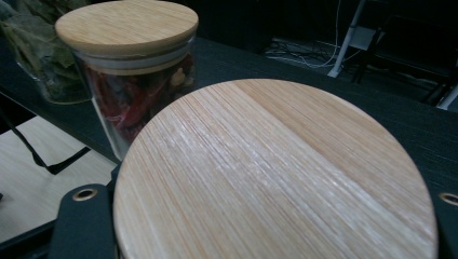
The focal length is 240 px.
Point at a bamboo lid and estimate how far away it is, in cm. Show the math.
Location: (275, 173)
Opposite edges: (121, 168), (417, 168)
Span in the image = 417 − 121 = 296 px
Physical span ≈ 8.6 cm
Depth = focal length × physical span / span in the image = 240 × 8.6 / 296 = 7.0 cm
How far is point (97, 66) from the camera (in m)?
0.107
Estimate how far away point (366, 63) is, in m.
1.454
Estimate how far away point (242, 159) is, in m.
0.071
